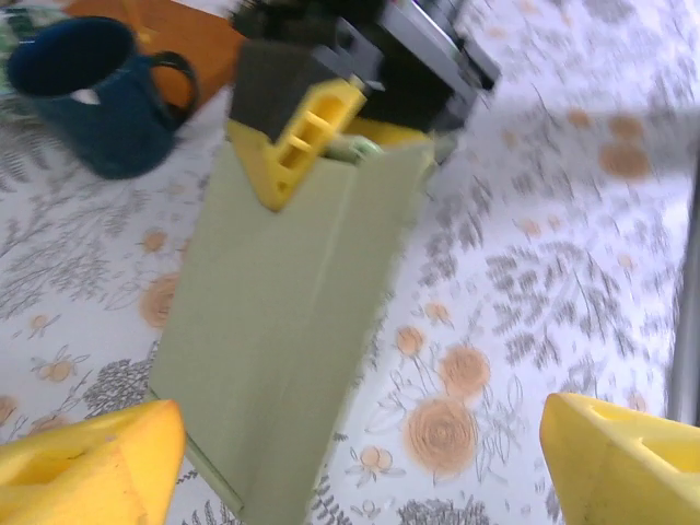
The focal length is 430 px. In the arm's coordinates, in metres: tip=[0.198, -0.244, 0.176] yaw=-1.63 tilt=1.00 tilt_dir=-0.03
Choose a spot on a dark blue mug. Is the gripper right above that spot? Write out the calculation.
Dark blue mug: at (81, 73)
Spot straight below the gripper: (376, 479)
Gap right in the image ≈ -0.219 m
Gap up in the image ≈ 0.280 m
Image right, in the arm's axes = (cos(yaw), sin(yaw)) = (cos(-1.63), sin(-1.63)) = (-0.059, -0.998)
Image up, in the arm's axes = (-sin(yaw), cos(yaw)) = (0.998, -0.059)
Move = gap right * image right + gap up * image up = -0.219 * (-0.059, -0.998) + 0.280 * (0.998, -0.059) = (0.292, 0.202) m
Goal = tip + move = (0.198, -0.244) + (0.292, 0.202) = (0.490, -0.042) m
Distance to move = sqrt(0.292^2 + 0.202^2) = 0.355 m
Lined up (within 0.02 m)? 0.355 >= 0.02, so no
